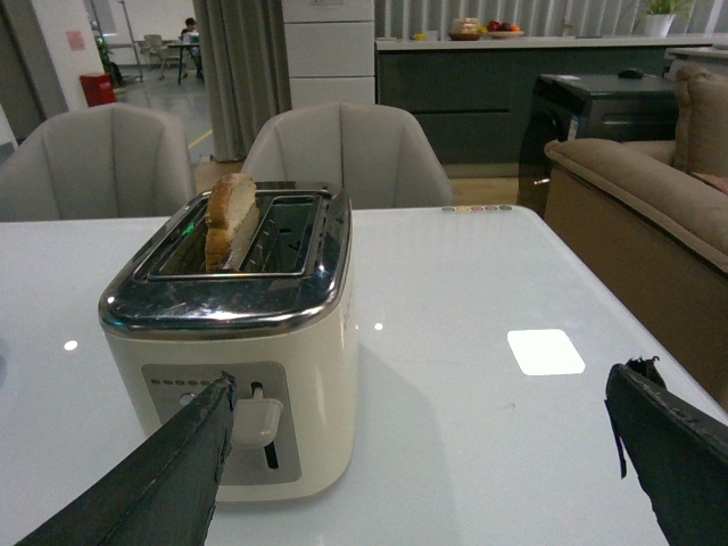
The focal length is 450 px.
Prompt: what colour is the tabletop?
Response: the tabletop is white.

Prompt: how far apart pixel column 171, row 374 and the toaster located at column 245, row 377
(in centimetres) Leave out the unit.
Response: 4.2

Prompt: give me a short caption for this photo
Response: a robot gripper facing a toaster with a slice of bread in it.

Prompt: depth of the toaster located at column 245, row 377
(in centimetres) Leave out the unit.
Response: 25.7

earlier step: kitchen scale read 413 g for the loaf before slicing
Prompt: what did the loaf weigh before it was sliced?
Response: 413 g

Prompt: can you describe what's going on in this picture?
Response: a cream toaster with a shiny metal top sits on a white table, with a slice of bread sticking up out of one slot. dark gripper fingers reach in from the bottom corners, and there are two padded chairs behind the table and a brown sofa on the right. further back there's a counter with some fruit on it and a person sitting at a table.

